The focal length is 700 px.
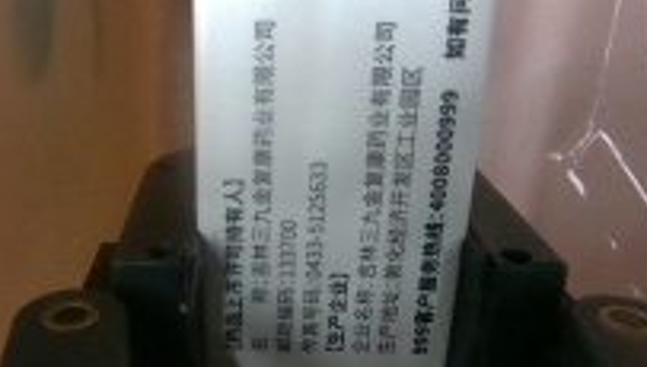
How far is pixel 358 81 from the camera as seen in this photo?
7.5 centimetres

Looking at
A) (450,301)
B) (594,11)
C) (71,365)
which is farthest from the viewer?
(594,11)

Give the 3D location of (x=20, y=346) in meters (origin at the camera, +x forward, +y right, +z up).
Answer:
(0.064, -0.029, -0.016)

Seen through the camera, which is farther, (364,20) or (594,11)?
(594,11)

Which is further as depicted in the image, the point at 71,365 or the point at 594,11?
the point at 594,11

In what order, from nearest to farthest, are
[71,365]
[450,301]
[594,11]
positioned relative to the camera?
[71,365] < [450,301] < [594,11]

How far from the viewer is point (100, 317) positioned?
0.228 feet

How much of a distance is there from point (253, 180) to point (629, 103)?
0.12 metres

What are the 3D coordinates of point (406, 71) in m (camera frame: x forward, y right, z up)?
(0.075, 0.008, 0.012)

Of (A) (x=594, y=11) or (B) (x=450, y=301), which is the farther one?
(A) (x=594, y=11)

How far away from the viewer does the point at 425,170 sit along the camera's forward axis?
7.9cm

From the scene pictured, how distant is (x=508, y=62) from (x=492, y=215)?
9.0 cm

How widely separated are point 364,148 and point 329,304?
2.0 cm

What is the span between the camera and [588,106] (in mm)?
173

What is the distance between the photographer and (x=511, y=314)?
80 mm

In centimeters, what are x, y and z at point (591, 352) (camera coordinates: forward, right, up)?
(7.1, 2.6, -1.6)

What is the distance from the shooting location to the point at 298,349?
85 millimetres

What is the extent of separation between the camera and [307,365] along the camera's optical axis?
0.282ft

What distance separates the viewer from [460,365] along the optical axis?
0.09 metres

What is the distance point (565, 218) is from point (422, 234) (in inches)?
4.53

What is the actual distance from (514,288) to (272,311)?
0.03 m

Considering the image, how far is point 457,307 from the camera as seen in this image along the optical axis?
8.5cm
